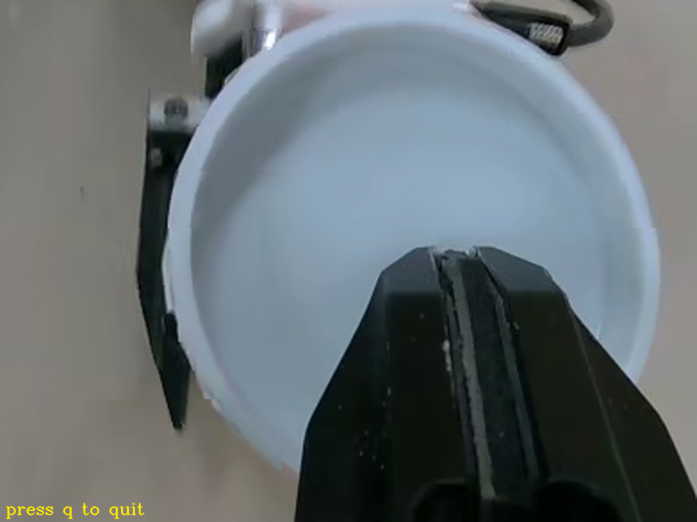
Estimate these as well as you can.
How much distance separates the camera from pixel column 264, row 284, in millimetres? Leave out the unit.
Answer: 105
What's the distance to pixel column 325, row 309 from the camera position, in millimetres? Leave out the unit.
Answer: 106
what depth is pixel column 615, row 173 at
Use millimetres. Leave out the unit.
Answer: 100
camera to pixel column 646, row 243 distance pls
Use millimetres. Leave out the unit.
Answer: 99
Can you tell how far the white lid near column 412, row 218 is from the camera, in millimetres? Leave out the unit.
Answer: 106
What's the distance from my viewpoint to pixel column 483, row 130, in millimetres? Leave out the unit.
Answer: 103
